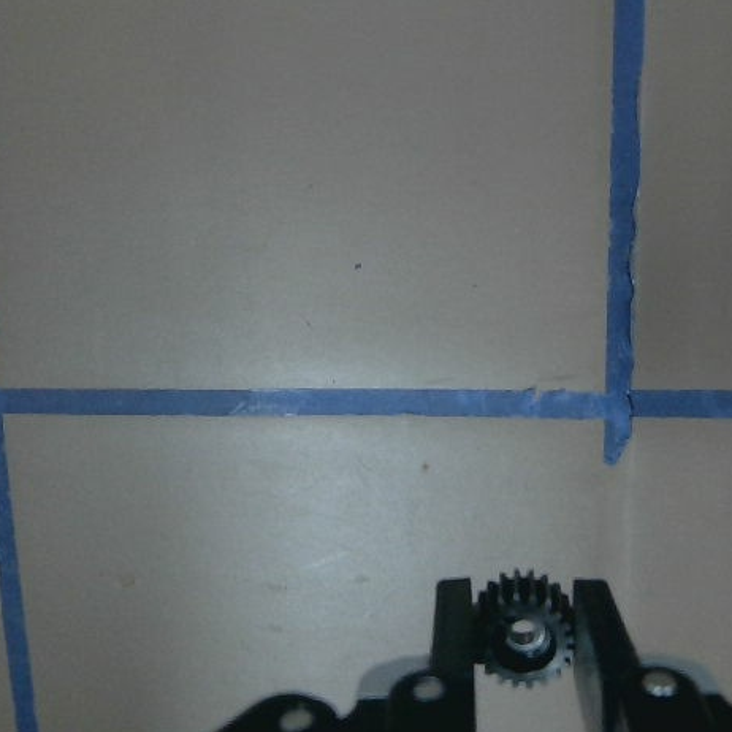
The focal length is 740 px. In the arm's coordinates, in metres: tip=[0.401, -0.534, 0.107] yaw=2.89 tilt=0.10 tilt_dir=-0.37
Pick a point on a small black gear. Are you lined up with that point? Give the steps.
Small black gear: pixel (525, 615)
Spot straight below the gripper: (521, 626)
Error right in the picture: about 0.001 m
Error up in the picture: about 0.008 m
Picture right, in the arm's axes = (cos(yaw), sin(yaw)) = (cos(2.89), sin(2.89)) = (-0.969, 0.249)
Picture up, in the arm's axes = (-sin(yaw), cos(yaw)) = (-0.249, -0.969)
Move = error right * picture right + error up * picture up = 0.001 * (-0.969, 0.249) + 0.008 * (-0.249, -0.969) = (-0.003, -0.008) m
Target = tip + move = (0.401, -0.534) + (-0.003, -0.008) = (0.398, -0.542) m
Length of the move = sqrt((-0.003)^2 + (-0.008)^2) = 0.009 m
Lined up (within 0.02 m)? 0.009 < 0.02, so yes
